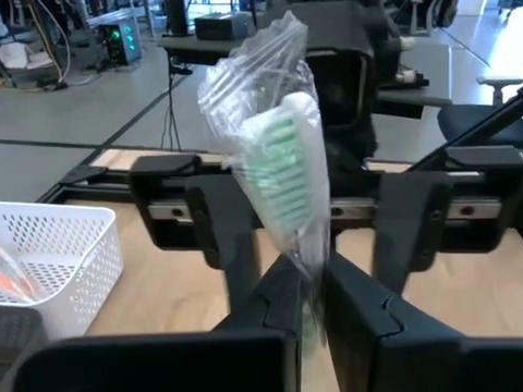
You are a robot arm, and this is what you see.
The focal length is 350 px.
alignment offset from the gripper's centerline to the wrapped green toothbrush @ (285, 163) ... Left: 8 millimeters, up: 33 millimeters
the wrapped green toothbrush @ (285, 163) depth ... 91 millimeters
